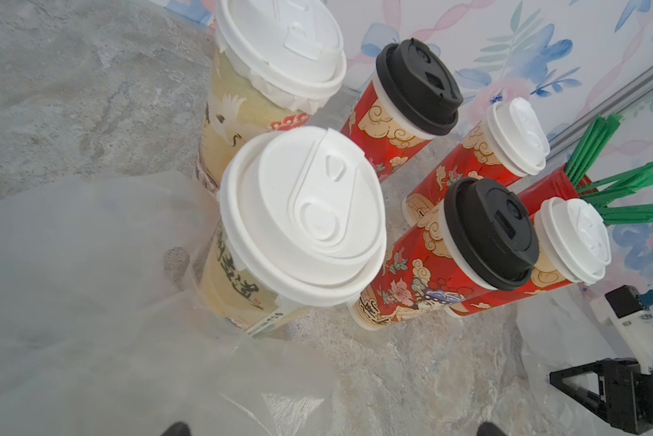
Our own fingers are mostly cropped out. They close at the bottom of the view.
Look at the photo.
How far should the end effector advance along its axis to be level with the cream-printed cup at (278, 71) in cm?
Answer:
15.4 centimeters
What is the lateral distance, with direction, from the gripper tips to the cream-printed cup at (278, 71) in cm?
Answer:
3.5 centimeters to the left
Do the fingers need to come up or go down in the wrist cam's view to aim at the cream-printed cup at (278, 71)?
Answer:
up
